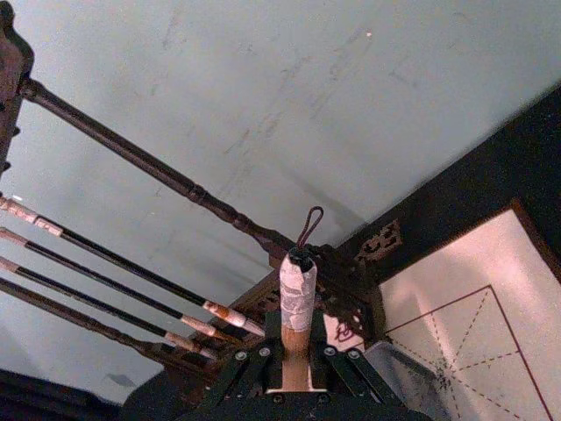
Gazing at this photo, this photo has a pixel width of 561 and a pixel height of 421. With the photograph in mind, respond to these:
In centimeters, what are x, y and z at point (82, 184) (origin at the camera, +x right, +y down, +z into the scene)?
(-24.2, -3.2, 42.4)

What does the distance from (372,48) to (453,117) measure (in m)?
0.106

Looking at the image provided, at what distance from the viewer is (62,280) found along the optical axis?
1.867 ft

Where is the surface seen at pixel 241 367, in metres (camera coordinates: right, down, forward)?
(-0.015, 0.063, 0.140)

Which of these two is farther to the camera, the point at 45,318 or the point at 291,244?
the point at 45,318

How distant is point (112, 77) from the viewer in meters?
0.328

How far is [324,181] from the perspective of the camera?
1.280ft

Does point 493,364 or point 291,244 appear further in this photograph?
point 291,244

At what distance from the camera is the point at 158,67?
31.8cm

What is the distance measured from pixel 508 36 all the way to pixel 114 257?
37.5 centimetres

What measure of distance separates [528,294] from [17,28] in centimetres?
46.3

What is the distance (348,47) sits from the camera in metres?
0.294

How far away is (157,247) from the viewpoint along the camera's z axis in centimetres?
49.3

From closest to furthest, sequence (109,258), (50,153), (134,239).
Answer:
(109,258), (50,153), (134,239)

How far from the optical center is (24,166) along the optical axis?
41.1 cm

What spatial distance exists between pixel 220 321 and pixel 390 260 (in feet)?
0.611

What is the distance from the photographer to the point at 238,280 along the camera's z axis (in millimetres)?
528

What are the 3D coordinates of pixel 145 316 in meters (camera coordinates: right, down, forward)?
(-0.242, 0.191, 0.623)

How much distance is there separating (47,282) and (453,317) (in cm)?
36.0

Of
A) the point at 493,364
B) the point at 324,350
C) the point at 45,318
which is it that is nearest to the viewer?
the point at 324,350

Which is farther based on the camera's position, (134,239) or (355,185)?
(134,239)

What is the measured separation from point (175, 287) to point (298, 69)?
0.745 ft

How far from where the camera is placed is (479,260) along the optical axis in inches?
10.57
